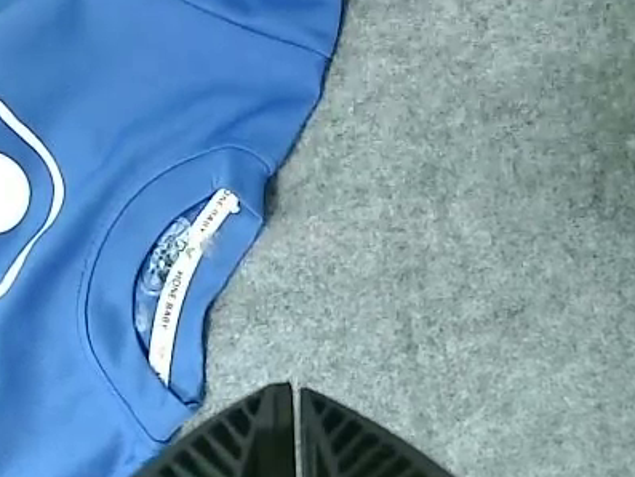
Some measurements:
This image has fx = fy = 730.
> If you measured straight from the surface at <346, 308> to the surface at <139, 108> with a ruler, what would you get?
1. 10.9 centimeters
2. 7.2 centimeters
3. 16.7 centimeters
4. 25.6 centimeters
1
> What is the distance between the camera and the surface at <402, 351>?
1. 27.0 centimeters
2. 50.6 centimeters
1
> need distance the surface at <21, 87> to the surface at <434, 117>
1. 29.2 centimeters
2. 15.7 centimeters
2
